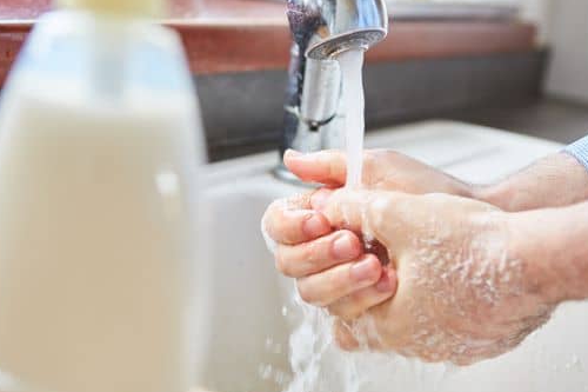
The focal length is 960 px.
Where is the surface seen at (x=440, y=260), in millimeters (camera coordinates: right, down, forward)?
(91, 40, 596)

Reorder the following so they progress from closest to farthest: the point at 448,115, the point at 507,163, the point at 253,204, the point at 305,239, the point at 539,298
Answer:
the point at 539,298 → the point at 305,239 → the point at 253,204 → the point at 507,163 → the point at 448,115

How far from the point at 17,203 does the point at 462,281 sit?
13.4 inches

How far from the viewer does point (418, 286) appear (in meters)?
0.61

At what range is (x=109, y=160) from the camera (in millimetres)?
301

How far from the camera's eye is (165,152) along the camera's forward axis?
1.01 ft

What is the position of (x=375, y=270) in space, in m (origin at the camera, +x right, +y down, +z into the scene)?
(0.05, 0.05, 0.64)

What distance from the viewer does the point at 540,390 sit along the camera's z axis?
80cm

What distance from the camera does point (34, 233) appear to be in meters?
0.31

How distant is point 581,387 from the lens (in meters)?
0.79

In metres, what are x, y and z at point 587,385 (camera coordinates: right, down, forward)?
(0.24, 0.15, 0.79)

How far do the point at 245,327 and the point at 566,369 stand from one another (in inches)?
11.7

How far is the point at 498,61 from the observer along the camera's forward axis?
4.90 ft

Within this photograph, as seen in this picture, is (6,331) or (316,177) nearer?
(6,331)

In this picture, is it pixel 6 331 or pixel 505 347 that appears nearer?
pixel 6 331

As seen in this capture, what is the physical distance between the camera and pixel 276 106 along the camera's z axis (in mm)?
1038

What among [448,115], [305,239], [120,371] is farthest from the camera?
[448,115]

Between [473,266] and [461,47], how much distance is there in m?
0.83

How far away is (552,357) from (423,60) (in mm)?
570

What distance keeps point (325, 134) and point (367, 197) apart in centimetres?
22

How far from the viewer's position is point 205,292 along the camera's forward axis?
13.2 inches

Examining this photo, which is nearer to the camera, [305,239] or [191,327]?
[191,327]

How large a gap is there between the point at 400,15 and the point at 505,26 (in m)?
0.31
